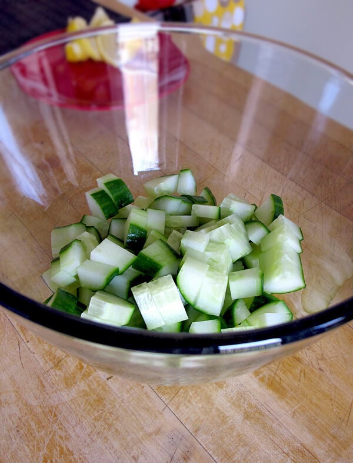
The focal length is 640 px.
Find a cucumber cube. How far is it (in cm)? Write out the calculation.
Pixel: (110, 308)
Edges: (89, 302), (132, 314)
Apparent size = sqrt((132 - 89)^2 + (314 - 302)^2) = 45 px
True size ≈ 2.1 cm
Distance = focal length * true size / apparent size = 640 * 2.1 / 45 = 29.9 cm
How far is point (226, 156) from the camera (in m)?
0.407
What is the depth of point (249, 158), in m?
0.404
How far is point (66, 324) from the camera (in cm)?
26.5
